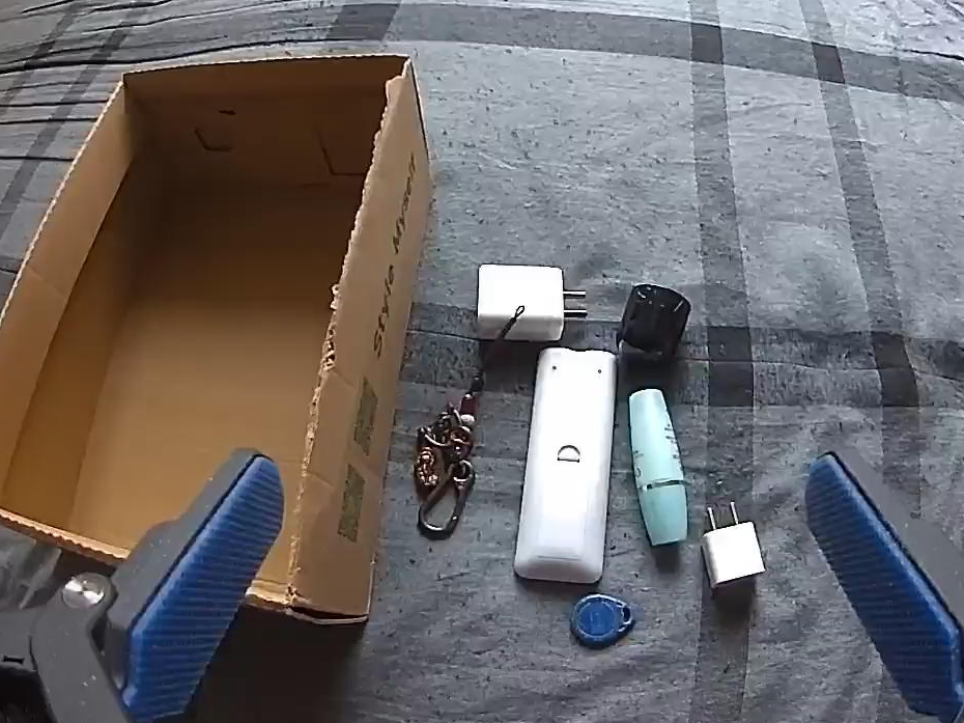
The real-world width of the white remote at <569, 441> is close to 4.6 centimetres.
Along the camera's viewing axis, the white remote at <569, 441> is 33.8 centimetres out.
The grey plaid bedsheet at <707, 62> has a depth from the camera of 50.9 centimetres.
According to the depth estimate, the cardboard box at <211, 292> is 39.0 centimetres from the camera.
